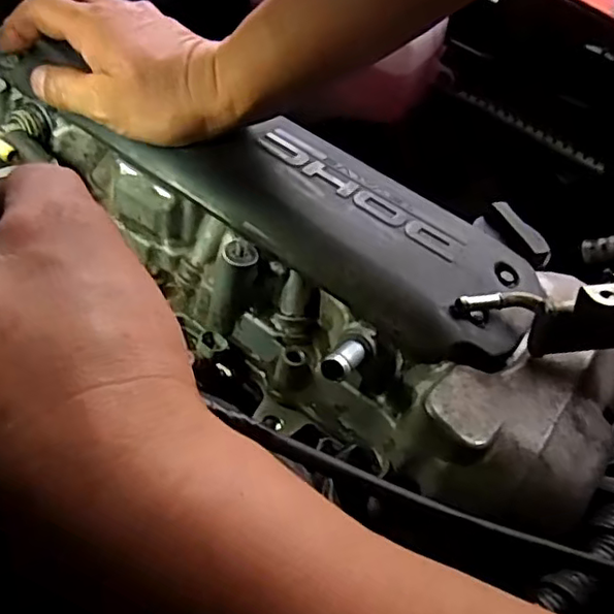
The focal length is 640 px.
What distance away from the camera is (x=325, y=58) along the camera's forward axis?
1.118 feet

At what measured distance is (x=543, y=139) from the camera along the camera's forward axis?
591mm

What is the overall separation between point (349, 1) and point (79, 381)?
0.265 metres

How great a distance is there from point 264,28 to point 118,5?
0.093 meters

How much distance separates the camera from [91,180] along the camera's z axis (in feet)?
1.323

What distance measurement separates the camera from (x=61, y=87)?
0.366 meters

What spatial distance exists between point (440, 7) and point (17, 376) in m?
0.291

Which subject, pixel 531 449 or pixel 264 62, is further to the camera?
pixel 264 62

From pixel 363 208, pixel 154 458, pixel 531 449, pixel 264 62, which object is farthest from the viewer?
pixel 363 208

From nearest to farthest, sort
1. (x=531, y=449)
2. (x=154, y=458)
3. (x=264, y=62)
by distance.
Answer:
(x=154, y=458) < (x=531, y=449) < (x=264, y=62)

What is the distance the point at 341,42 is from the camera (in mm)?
336

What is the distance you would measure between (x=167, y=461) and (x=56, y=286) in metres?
0.048

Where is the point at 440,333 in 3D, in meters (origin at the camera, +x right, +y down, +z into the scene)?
(0.069, 0.014, 0.332)

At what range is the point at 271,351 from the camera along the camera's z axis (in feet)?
1.223

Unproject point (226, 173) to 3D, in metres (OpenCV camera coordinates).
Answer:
(-0.047, -0.078, 0.377)

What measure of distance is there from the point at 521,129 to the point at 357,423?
0.376 meters

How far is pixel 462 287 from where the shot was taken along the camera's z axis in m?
0.348

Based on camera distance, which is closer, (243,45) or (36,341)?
(36,341)

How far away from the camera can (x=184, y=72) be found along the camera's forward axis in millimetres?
349

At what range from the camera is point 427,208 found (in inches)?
15.60

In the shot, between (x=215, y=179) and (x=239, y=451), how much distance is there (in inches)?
10.59

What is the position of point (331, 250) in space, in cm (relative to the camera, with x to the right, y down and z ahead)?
(1.4, -3.1, 35.3)

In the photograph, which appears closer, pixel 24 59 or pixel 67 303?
pixel 67 303
